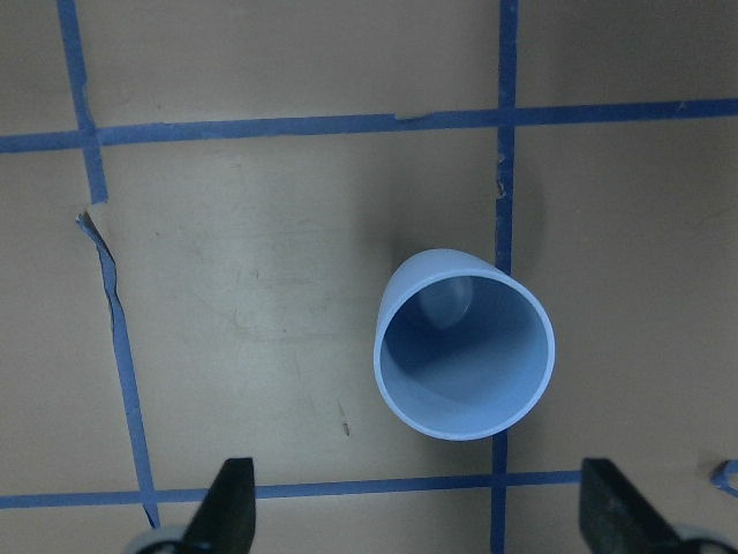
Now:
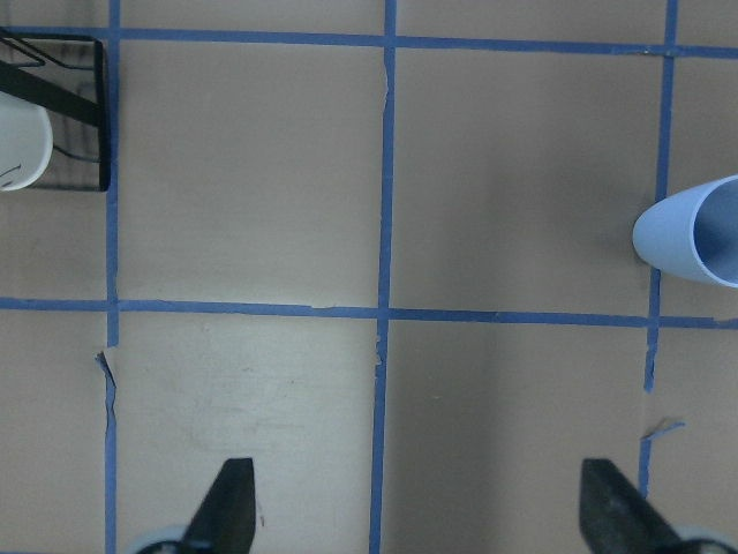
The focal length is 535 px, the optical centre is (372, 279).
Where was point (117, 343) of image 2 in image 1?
[105, 196]
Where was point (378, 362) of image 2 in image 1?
[501, 195]
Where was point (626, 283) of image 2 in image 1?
out of view
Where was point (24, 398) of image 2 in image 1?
out of view
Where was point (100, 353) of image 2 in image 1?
[84, 215]
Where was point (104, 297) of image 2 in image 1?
[74, 125]
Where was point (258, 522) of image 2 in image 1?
[341, 431]
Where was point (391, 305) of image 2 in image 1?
[518, 103]
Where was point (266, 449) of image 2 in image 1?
[344, 333]
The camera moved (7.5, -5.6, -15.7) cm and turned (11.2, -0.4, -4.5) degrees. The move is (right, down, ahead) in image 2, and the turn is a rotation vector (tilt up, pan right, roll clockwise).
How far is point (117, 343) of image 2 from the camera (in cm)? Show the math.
In image 1: (105, 196)
Lens distortion: small
Without the rotation = (105, 196) rotated by (-11.2, 0.4, 4.5) degrees = (117, 281)
Parallax in y = 281 - 343 = -62 px
Pixels from centre = 281 - 279 = 2 px
Depth = (focal length · move down - pixels from centre · move ahead) / parallax = (535 · (-5.6) - 2 · (-15.7)) / (-62) = (-2996 - (-31.4)) / (-62) = -2964.6 / (-62) = 47.8 cm
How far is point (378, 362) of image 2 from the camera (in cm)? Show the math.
In image 1: (501, 195)
Lens distortion: small
Without the rotation = (501, 195) rotated by (-11.2, 0.4, 4.5) degrees = (506, 311)
Parallax in x = 506 - 378 = 128 px
Pixels from centre = 506 - 372 = 134 px
Depth = (focal length · move right - pixels from centre · move ahead) / parallax = (535 · 7.5 - 134 · (-15.7)) / 128 = (4012.5 - (-2103.8)) / 128 = 6116.3 / 128 = 47.8 cm
